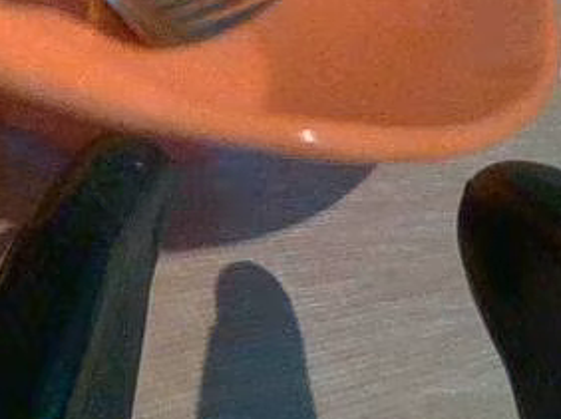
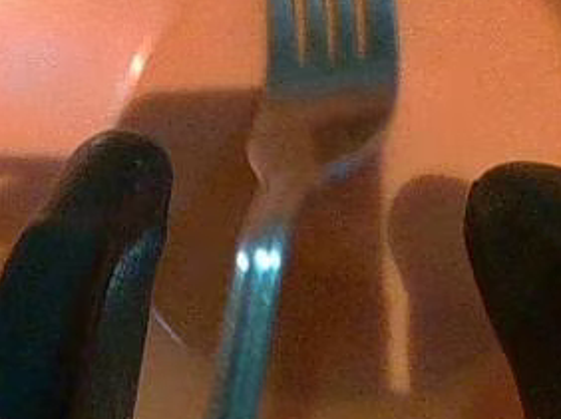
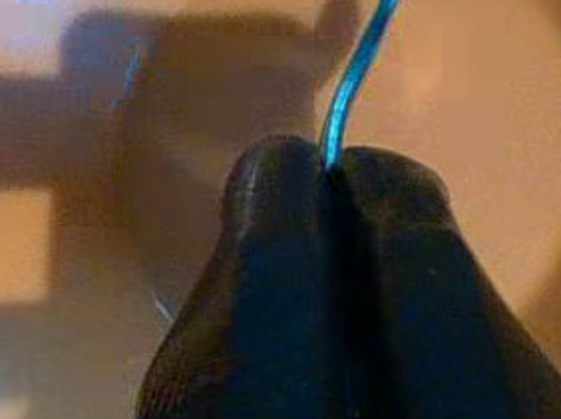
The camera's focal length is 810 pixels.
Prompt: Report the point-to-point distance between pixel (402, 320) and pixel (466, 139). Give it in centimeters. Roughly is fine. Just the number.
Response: 10

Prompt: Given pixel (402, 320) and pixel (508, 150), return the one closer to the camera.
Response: pixel (402, 320)

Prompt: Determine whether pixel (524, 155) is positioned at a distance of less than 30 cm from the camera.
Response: Yep

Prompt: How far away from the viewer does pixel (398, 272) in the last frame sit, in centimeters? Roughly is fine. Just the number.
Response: 7

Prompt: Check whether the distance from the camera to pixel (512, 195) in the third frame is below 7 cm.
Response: Nope

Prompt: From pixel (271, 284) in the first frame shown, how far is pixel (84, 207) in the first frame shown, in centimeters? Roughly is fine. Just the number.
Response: 8

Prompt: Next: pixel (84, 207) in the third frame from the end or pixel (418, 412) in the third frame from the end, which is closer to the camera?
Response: pixel (84, 207) in the third frame from the end

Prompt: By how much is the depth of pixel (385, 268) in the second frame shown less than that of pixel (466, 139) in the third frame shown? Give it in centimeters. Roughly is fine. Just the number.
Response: 3

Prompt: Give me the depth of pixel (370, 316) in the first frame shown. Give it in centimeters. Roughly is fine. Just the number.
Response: 17

